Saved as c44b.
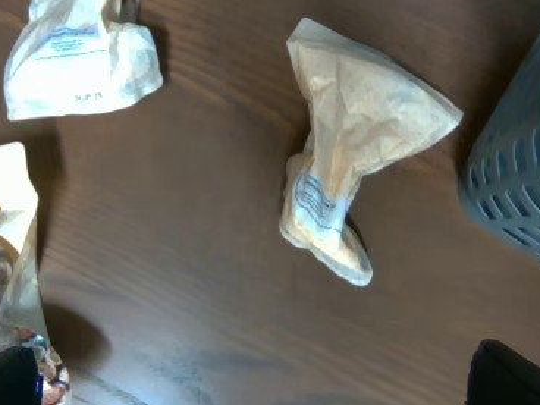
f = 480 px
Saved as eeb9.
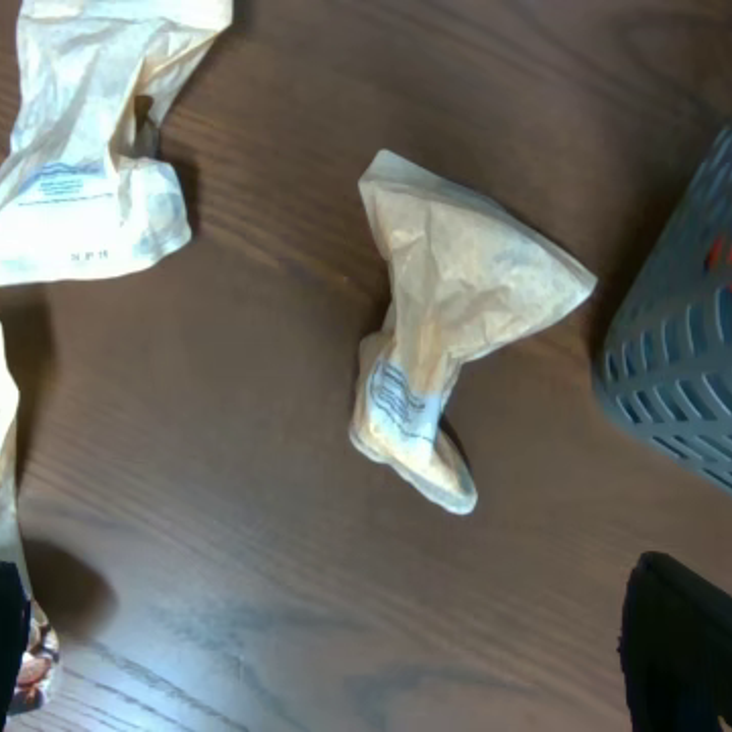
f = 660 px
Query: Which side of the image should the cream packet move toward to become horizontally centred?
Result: left
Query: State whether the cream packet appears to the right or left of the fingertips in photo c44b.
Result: left
